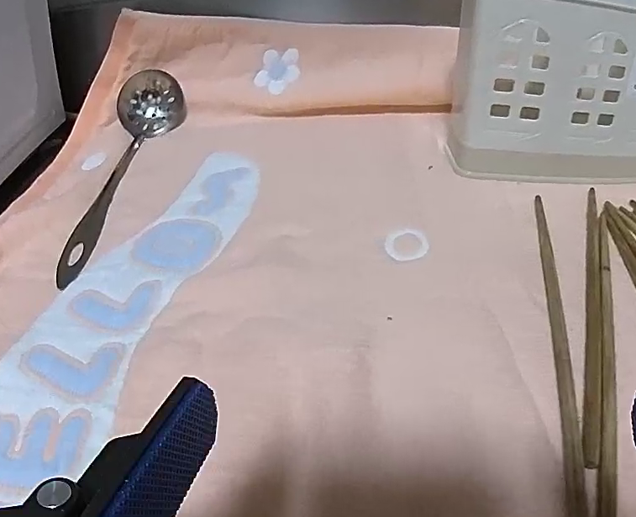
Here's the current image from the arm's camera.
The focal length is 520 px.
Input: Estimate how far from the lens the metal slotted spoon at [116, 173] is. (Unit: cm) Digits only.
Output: 38.8
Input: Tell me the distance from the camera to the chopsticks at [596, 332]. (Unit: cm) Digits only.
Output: 23.0
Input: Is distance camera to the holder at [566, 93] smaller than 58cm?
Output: Yes.
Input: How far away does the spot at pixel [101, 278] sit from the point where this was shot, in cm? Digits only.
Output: 28.8
